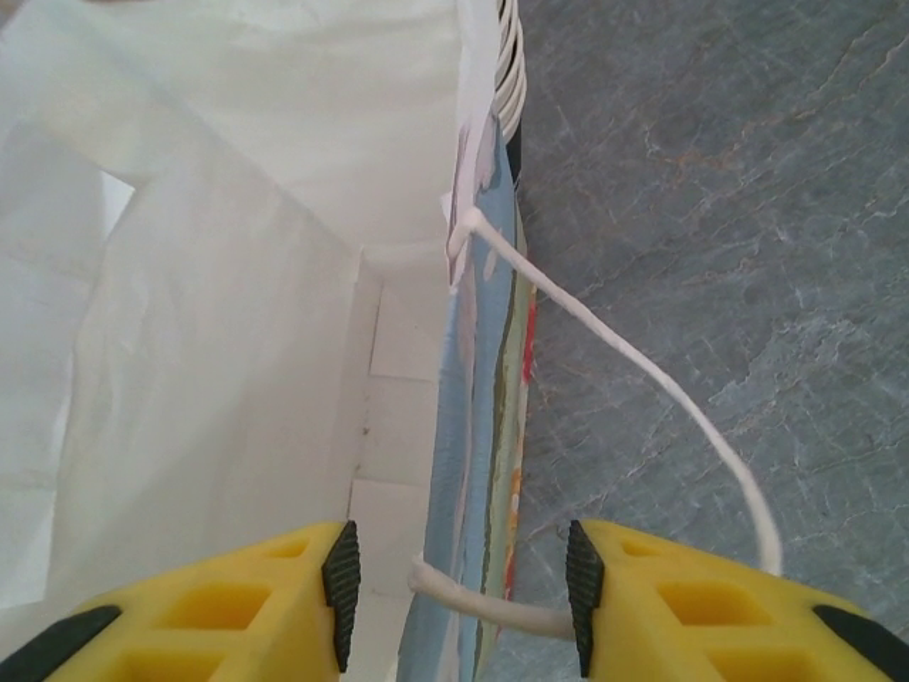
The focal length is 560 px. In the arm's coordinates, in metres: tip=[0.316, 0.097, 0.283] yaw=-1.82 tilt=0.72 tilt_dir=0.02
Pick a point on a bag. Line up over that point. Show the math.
Bag: at (215, 284)
Spot straight below the gripper: (559, 490)
Error right in the image: about -0.129 m
Error up in the image: about 0.089 m
Image right, in the arm's axes = (cos(yaw), sin(yaw)) = (cos(-1.82), sin(-1.82)) = (-0.247, -0.969)
Image up, in the arm's axes = (-sin(yaw), cos(yaw)) = (0.969, -0.247)
Move = error right * image right + error up * image up = -0.129 * (-0.247, -0.969) + 0.089 * (0.969, -0.247) = (0.118, 0.103) m
New position = tip + move = (0.316, 0.097) + (0.118, 0.103) = (0.434, 0.200) m
Distance to move = sqrt(0.118^2 + 0.103^2) = 0.157 m
Lined up before the move (within 0.02 m)? 0.157 >= 0.02, so no
